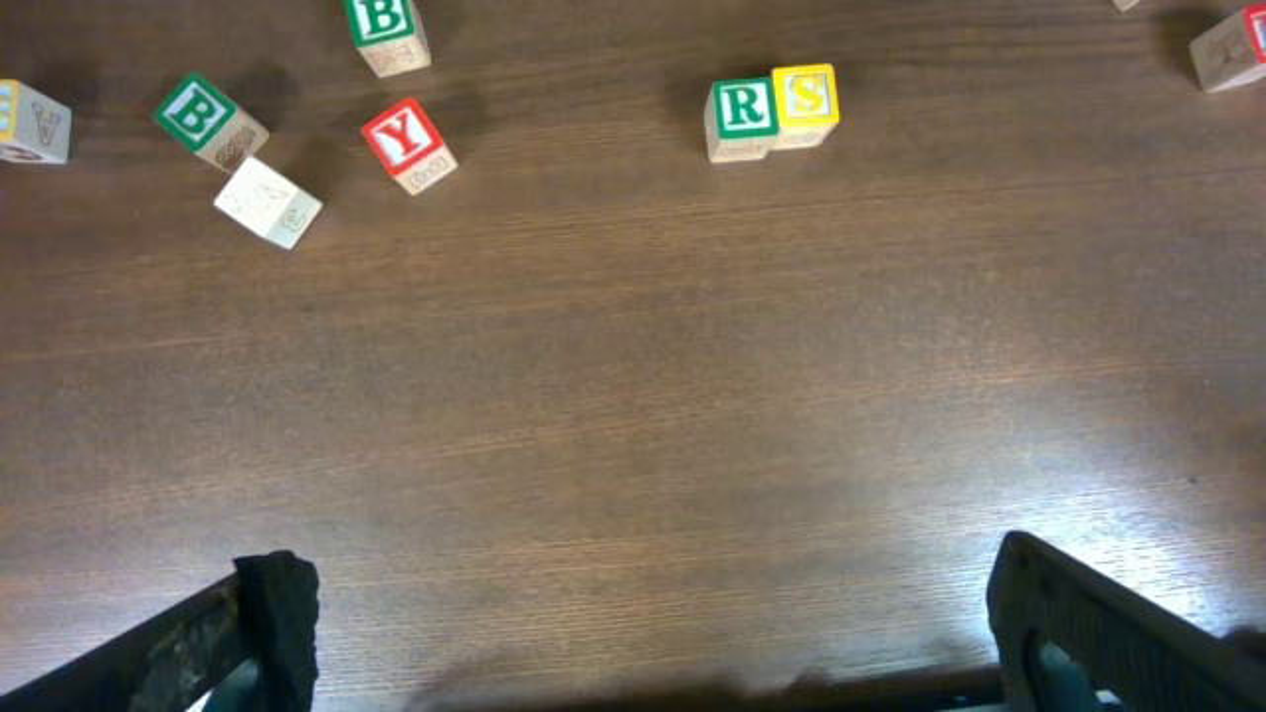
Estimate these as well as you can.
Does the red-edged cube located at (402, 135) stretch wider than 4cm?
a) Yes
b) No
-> b
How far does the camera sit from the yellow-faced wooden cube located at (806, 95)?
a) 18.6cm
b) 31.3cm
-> b
